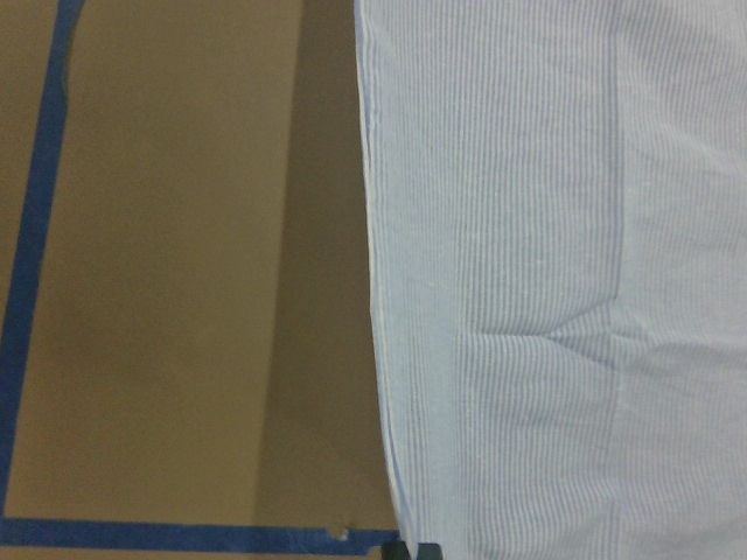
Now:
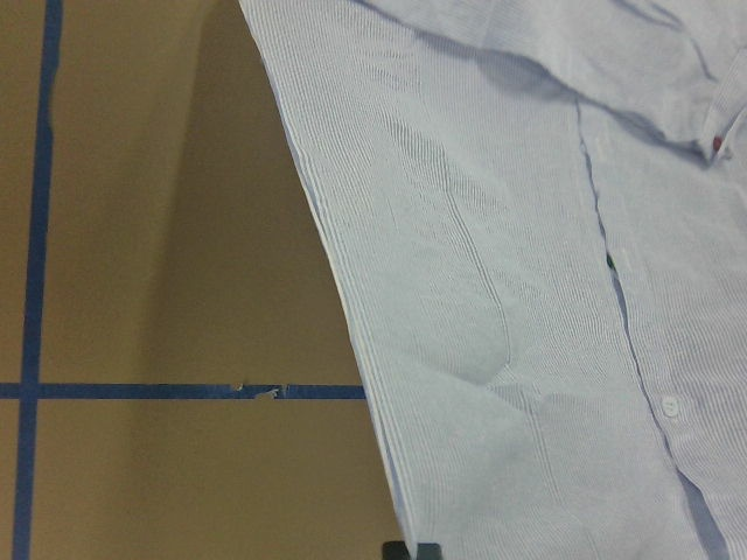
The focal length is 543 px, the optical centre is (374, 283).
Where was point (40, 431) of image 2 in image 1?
out of view
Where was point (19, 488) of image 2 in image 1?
out of view
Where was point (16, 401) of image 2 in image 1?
out of view
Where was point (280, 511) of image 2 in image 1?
out of view
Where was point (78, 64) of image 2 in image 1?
out of view
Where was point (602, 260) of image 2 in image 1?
out of view
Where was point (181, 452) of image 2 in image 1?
out of view
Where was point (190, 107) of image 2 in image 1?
out of view
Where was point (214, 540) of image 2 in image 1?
out of view
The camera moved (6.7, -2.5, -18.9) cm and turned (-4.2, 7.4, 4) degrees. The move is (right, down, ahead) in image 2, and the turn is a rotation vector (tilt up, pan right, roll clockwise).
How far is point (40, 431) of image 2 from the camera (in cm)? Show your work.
In image 1: out of view, so can't triangulate
Depth by eye ~ 36.7 cm
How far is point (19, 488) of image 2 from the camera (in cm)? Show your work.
In image 1: out of view, so can't triangulate
Depth by eye ~ 36.1 cm
